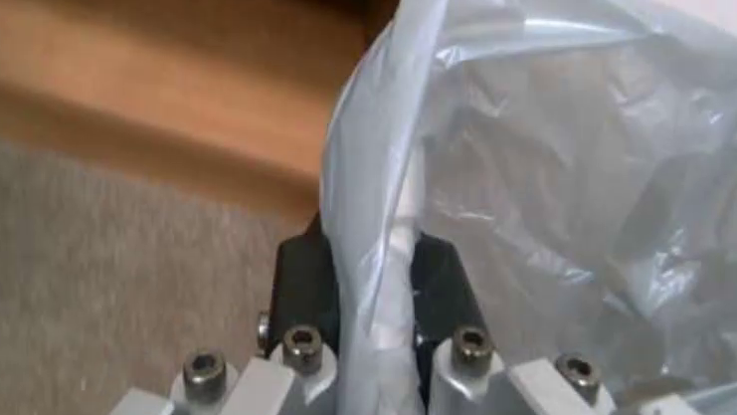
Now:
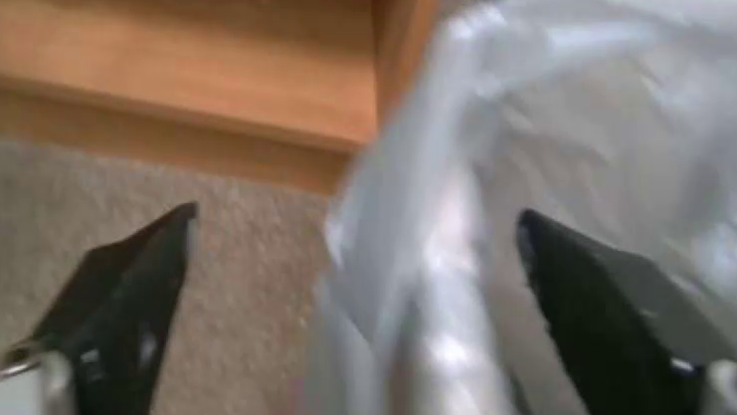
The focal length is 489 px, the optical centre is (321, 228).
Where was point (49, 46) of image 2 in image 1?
[55, 58]
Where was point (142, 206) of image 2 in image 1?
[137, 224]
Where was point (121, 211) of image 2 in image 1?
[116, 226]
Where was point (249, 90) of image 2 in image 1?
[249, 124]
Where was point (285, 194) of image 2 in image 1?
[275, 225]
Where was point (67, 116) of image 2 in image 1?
[67, 128]
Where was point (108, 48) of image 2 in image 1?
[114, 67]
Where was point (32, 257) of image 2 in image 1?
[26, 265]
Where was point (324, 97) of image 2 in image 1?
[319, 139]
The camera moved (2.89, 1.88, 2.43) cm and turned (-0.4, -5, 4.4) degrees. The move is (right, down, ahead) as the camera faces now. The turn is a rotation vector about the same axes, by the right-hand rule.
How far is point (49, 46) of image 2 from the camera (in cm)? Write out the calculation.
Match in image 1: (55, 58)
Lens distortion: small, but non-square pixels can throw off triangulation
Depth ≈ 39.2 cm
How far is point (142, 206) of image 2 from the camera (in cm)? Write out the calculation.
Match in image 1: (137, 224)
Lens distortion: small
With the camera's turn undone = (137, 224) rotated by (0.4, 5, -4.4) degrees = (184, 233)
Parallax in x = 184 - 142 = 42 px
Pixels from centre = 184 - 321 = -137 px
Depth = (focal length × move right - pixels from centre × move ahead) / parallax = (489 × 2.89 - (-137) × 2.43) / 42 = (1413.21 - (-332.91)) / 42 = 1746.12 / 42 = 41.6 cm
